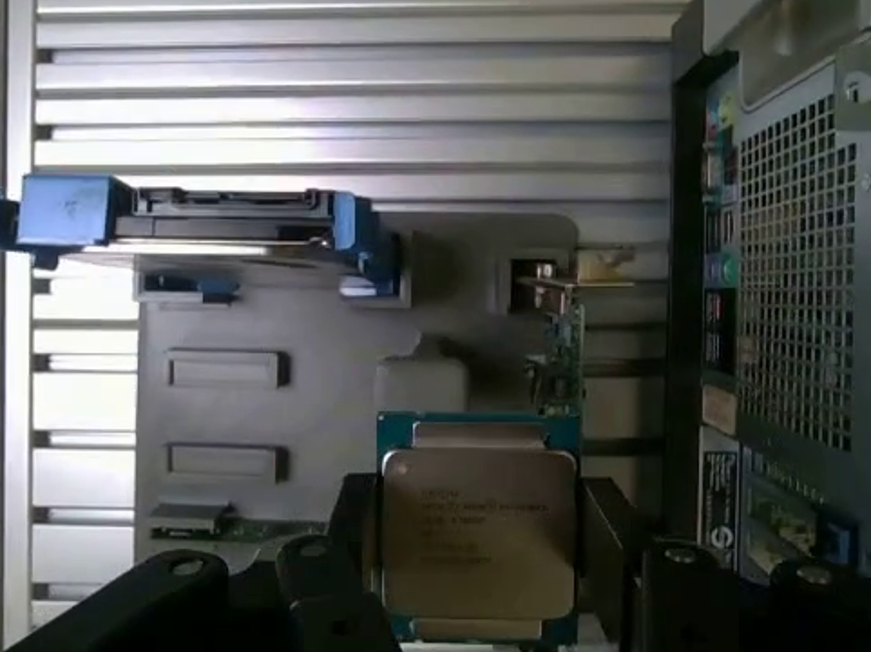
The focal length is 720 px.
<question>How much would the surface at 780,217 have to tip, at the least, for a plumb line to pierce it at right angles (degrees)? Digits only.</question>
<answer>90</answer>
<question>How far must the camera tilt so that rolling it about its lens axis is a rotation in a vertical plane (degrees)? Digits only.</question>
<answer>87</answer>
